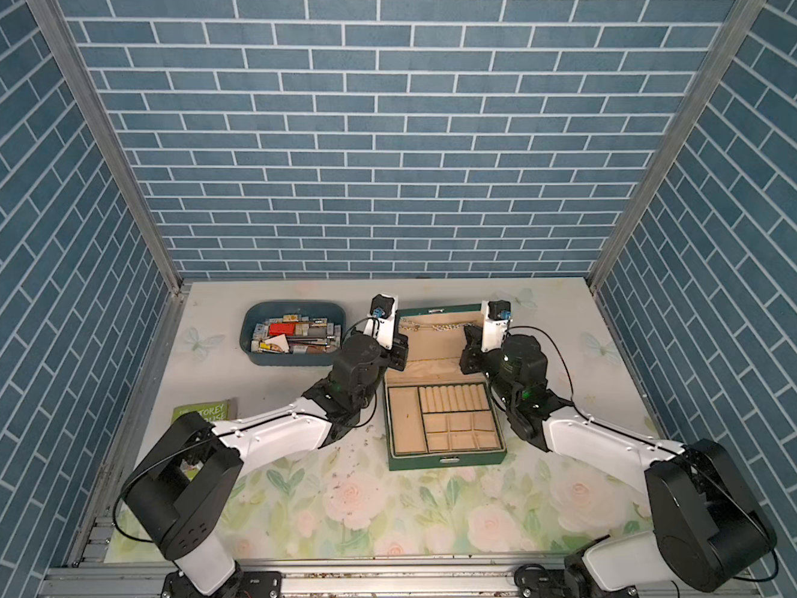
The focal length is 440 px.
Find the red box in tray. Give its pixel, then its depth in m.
(275, 328), 1.110 m
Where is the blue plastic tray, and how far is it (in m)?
(288, 332), 1.092 m
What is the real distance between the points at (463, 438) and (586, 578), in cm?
30.7
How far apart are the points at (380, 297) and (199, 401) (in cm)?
51.9
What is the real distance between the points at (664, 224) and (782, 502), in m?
0.58
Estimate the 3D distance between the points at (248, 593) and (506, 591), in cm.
44.3
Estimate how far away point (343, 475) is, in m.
0.89
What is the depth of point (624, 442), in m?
0.54
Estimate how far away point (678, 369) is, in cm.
95.5
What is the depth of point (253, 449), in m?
0.50
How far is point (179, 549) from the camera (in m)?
0.45
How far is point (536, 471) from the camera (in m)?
0.90
